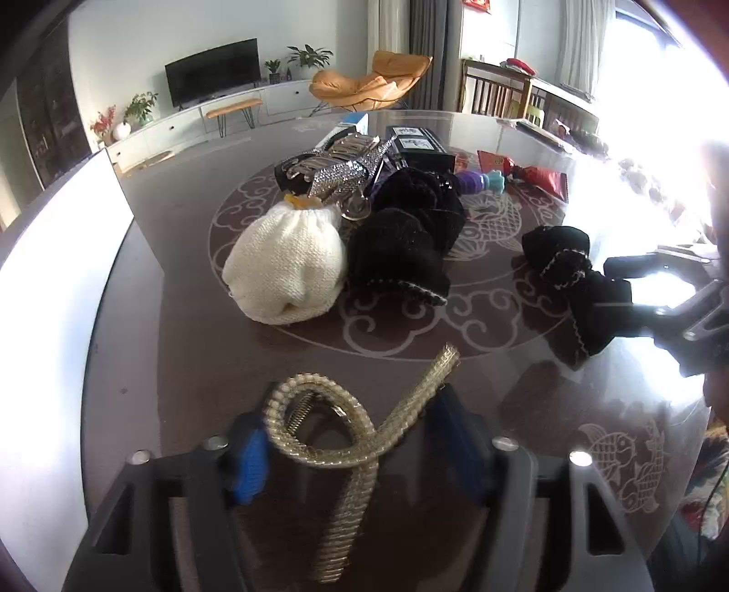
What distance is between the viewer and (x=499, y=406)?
114mm

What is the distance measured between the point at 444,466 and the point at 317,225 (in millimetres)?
128

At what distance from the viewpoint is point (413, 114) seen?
0.440 m

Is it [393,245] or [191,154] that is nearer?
[393,245]

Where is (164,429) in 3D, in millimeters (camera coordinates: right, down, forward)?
(-98, 59, 107)

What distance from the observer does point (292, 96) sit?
6.310 ft

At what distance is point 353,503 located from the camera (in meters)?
0.091

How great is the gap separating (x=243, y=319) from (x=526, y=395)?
0.510ft

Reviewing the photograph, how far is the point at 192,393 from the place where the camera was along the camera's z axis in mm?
120

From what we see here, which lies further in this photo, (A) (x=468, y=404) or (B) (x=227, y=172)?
(B) (x=227, y=172)

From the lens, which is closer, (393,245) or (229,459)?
(229,459)

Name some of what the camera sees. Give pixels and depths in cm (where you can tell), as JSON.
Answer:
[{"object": "gold mesh band", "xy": [359, 437]}, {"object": "glass table", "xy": [182, 364]}, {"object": "white panel", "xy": [59, 283]}, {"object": "black box", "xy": [419, 145], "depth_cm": 22.9}, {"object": "white knit hat", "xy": [286, 264], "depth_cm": 12.5}]

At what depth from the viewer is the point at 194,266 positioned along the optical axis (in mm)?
176

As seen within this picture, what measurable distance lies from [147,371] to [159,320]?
0.121ft

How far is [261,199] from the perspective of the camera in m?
0.227

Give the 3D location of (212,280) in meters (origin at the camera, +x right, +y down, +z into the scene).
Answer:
(-0.096, -0.021, 0.166)

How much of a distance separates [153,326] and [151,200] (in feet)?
0.748

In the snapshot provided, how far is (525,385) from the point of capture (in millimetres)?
119
